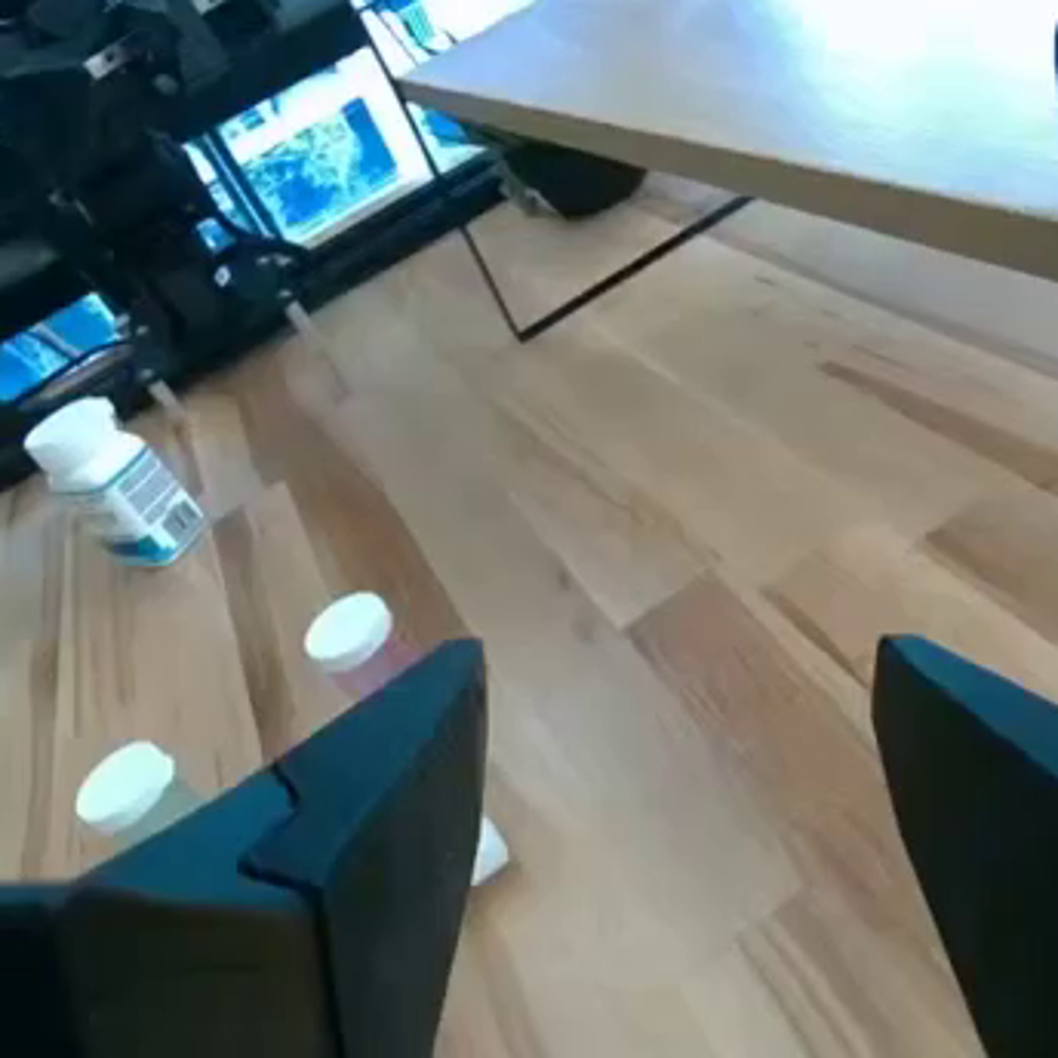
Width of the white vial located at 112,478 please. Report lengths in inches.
~1.8in
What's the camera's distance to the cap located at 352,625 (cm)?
~29.9cm
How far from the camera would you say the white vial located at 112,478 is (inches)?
~18.4in
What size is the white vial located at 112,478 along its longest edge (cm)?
~9.2cm
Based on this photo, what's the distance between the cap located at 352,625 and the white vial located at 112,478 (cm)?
~23.6cm
